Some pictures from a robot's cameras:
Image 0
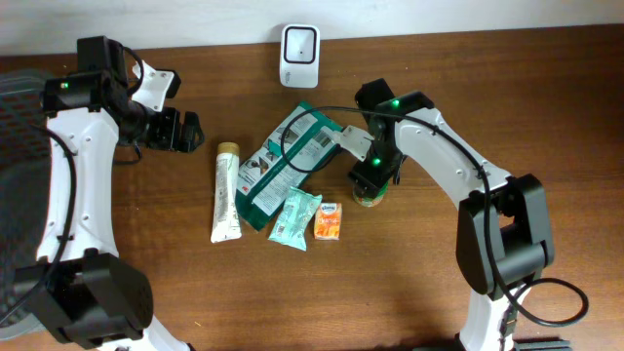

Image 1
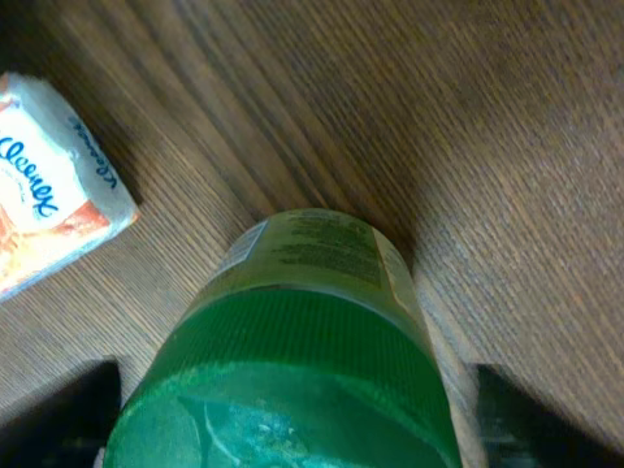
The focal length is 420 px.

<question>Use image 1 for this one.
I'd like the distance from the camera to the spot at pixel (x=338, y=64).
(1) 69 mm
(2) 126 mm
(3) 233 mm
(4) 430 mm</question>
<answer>(2) 126 mm</answer>
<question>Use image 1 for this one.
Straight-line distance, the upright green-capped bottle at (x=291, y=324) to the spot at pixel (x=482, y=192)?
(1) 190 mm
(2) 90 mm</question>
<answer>(2) 90 mm</answer>
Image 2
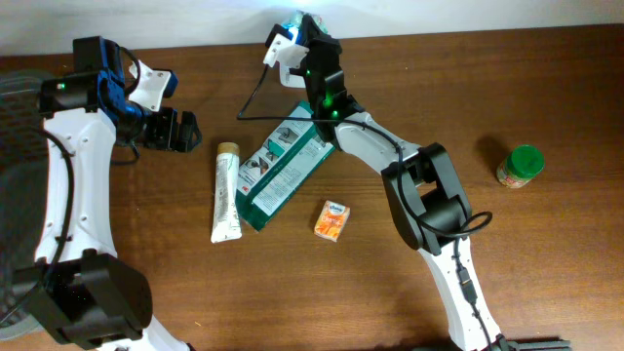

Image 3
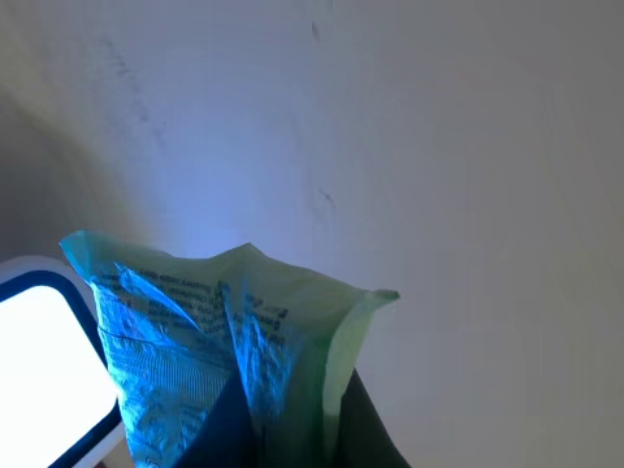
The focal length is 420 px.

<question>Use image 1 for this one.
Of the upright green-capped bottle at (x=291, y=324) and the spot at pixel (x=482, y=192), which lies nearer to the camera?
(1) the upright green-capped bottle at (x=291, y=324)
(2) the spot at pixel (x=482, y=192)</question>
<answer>(1) the upright green-capped bottle at (x=291, y=324)</answer>
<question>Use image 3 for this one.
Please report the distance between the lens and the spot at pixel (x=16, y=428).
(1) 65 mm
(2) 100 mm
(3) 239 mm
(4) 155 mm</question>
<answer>(4) 155 mm</answer>
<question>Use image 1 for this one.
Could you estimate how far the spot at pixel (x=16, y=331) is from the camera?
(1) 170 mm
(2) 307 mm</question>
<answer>(1) 170 mm</answer>
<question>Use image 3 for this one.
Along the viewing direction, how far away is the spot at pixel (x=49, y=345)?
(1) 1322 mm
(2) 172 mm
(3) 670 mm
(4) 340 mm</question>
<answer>(2) 172 mm</answer>
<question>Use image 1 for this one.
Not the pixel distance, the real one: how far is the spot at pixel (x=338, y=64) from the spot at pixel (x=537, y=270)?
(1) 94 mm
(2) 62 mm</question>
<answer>(1) 94 mm</answer>
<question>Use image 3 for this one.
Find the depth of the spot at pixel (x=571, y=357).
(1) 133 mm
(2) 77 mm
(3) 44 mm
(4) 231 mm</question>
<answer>(4) 231 mm</answer>
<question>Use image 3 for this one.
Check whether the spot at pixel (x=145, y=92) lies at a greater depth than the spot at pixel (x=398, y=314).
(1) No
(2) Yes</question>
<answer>(1) No</answer>
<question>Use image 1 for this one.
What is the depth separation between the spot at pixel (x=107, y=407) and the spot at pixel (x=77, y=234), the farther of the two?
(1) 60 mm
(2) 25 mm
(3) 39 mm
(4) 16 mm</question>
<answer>(3) 39 mm</answer>
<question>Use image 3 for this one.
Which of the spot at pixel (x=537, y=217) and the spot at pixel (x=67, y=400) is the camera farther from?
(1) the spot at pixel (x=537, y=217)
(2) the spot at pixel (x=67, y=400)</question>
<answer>(1) the spot at pixel (x=537, y=217)</answer>
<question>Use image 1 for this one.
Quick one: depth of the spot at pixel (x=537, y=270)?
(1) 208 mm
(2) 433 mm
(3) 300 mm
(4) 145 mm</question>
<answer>(4) 145 mm</answer>
